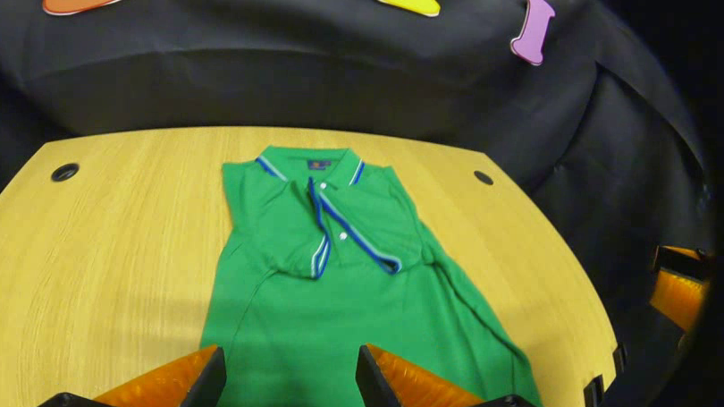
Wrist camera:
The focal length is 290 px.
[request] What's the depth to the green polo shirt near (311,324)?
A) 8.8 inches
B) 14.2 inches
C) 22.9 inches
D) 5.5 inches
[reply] A)
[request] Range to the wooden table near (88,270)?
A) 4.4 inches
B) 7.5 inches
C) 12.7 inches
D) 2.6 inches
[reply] B)
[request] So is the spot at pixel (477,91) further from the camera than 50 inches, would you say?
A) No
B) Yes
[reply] A)
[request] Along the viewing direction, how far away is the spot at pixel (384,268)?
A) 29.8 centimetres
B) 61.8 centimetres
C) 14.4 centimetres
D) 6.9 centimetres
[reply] A)
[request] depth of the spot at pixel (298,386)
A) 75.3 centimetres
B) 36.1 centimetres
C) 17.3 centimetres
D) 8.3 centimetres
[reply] C)
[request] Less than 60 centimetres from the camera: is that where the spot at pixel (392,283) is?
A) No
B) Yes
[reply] B)
